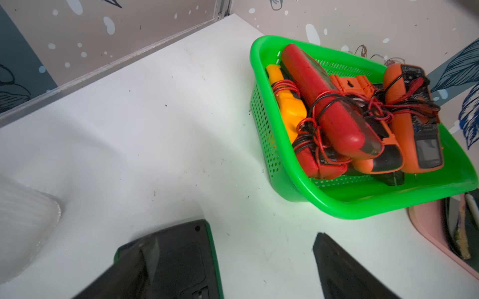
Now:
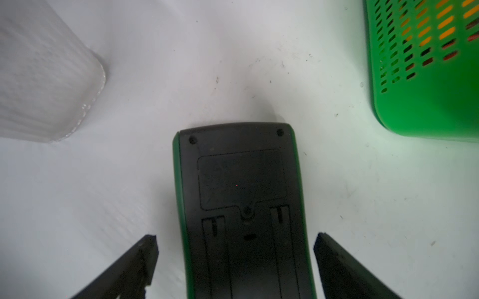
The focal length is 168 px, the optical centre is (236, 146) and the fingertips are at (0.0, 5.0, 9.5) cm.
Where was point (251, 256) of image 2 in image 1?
out of view
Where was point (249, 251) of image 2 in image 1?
out of view
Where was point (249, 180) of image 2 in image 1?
[175, 273]
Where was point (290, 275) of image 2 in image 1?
out of view
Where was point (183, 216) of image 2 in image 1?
out of view
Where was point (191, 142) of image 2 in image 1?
[128, 255]
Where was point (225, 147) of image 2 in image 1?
[156, 251]
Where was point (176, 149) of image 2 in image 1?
[116, 263]
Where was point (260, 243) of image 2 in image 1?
out of view
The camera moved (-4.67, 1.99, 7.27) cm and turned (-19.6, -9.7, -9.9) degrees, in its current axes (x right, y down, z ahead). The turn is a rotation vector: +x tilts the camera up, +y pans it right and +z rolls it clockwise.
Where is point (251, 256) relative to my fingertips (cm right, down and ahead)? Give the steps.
Same point in image 1: out of view, so can't triangulate
Depth by eye ≈ 10.2 cm
Right of the camera ≈ 0.9 cm
Down from the camera ≈ 6.3 cm
From the fingertips = (right, down, depth) - fingertips = (0.9, 6.3, 10.2) - (0.0, 5.0, 9.5) = (0.9, 1.3, 0.7) cm
Between the fingers? maybe
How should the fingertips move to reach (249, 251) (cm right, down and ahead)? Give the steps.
Same point in image 1: out of view, so can't triangulate
Depth by eye ≈ 10.2 cm
Right of the camera ≈ 0.8 cm
Down from the camera ≈ 6.0 cm
From the fingertips = (right, down, depth) - fingertips = (0.8, 6.0, 10.2) - (0.0, 5.0, 9.5) = (0.8, 1.0, 0.7) cm
Between the fingers? maybe
